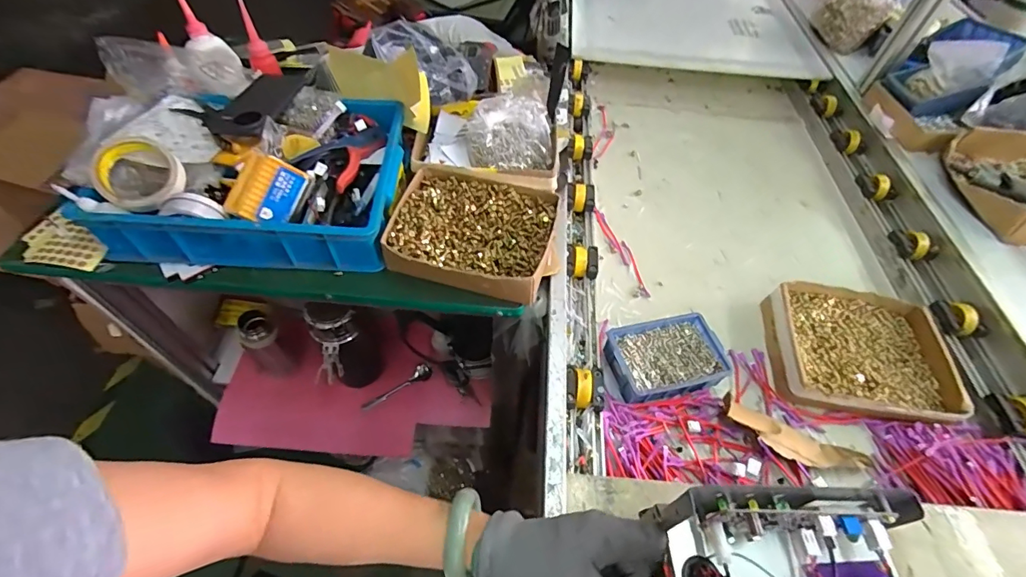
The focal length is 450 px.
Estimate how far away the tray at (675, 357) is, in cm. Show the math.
Opposite edges: (611, 370), (723, 346)
True size parallel to the image plane ≈ 15.6 cm
Size in the image = √((723 − 611)² + (370 − 346)²) = 115 px
Distance = focal length × true size / size in the image = 450 × 15.6 / 115 = 61.0 cm
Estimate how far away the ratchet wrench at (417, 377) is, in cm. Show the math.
Opposite edges: (362, 404), (432, 369)
True size parallel to the image plane ≈ 16.5 cm
Size in the image = √((432 − 362)² + (404 − 369)²) = 78 px
Distance = focal length × true size / size in the image = 450 × 16.5 / 78 = 95.2 cm
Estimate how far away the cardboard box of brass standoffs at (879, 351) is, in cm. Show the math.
Opposite edges: (764, 336), (956, 368)
True size parallel to the image plane ≈ 28.0 cm
Size in the image = √((956 − 764)² + (368 − 336)²) = 195 px
Distance = focal length × true size / size in the image = 450 × 28.0 / 195 = 64.6 cm
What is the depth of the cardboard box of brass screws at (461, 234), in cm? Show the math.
Opposite edges: (390, 216), (563, 260)
True size parallel to the image plane ≈ 25.1 cm
Size in the image = √((563 − 390)² + (260 − 216)²) = 179 px
Distance = focal length × true size / size in the image = 450 × 25.1 / 179 = 63.1 cm
